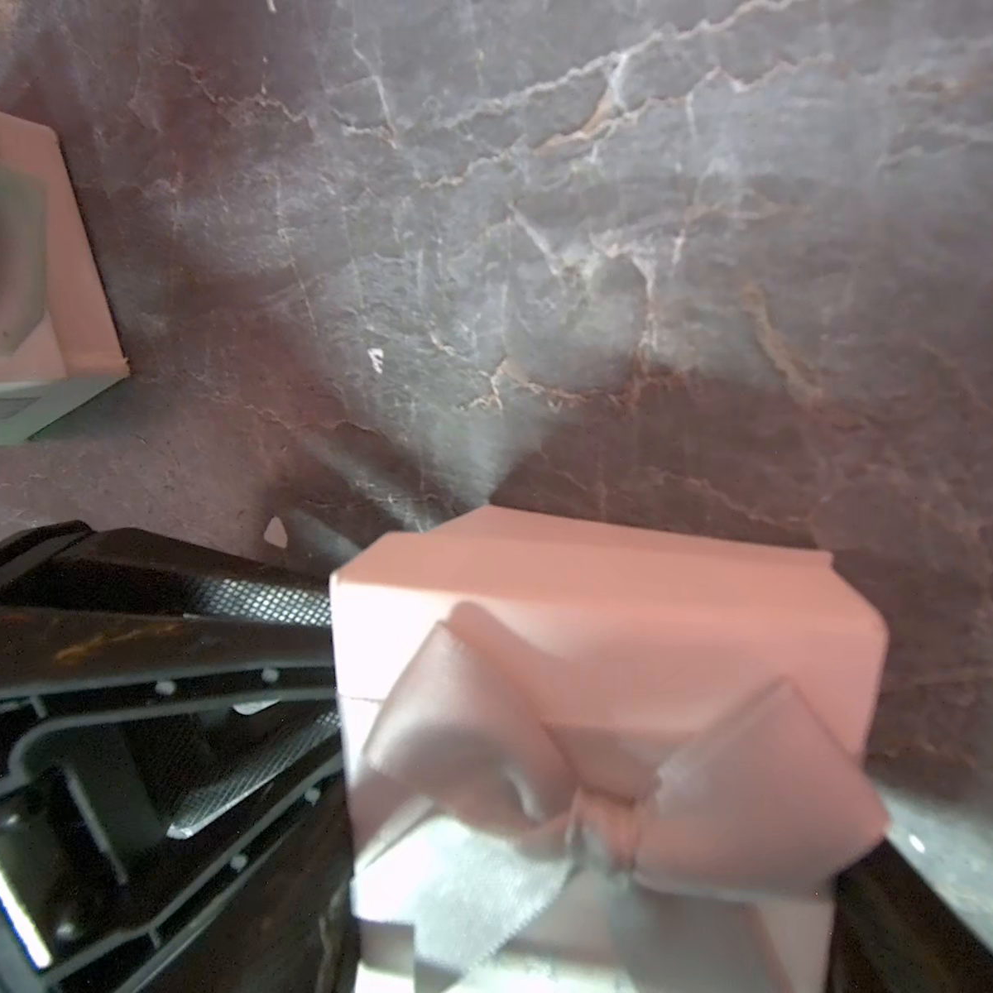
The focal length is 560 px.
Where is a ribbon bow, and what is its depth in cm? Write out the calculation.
Pixel: (759, 815)
Opposite edges: (427, 806), (885, 813)
Span in pixels = sqrt((885 - 427)^2 + (813 - 806)^2) = 458 px
Physical span ≈ 5.8 cm
Depth = focal length * physical span / span in pixels = 560 * 5.8 / 458 = 7.1 cm
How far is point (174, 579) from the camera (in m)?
0.119
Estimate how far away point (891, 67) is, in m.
0.087
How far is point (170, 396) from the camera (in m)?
0.165
